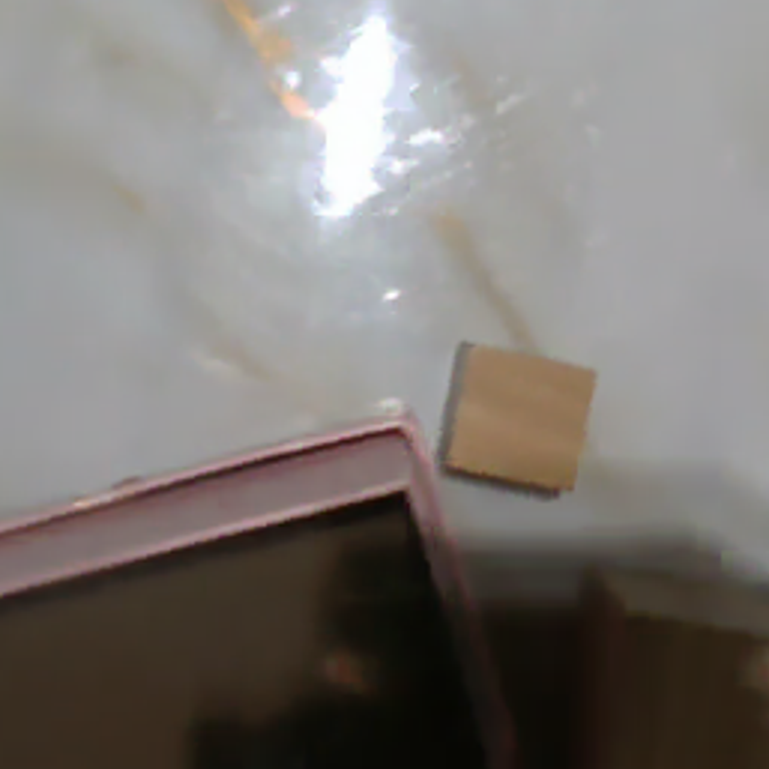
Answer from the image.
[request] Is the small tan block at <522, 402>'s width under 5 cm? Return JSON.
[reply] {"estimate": true}
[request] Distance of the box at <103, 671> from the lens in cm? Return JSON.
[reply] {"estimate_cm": 33.7}
